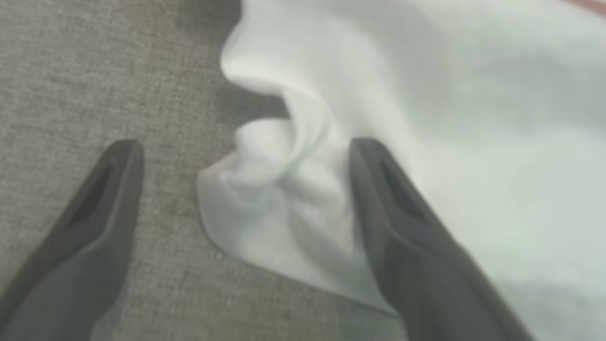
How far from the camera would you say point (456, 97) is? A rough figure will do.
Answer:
Its depth is about 0.10 metres.
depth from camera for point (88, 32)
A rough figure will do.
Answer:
Roughly 0.10 metres from the viewpoint.
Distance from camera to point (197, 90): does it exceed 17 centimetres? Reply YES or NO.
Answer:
NO.
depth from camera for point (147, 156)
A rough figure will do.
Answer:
0.10 metres from the camera.
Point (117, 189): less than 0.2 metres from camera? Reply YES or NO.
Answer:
YES.
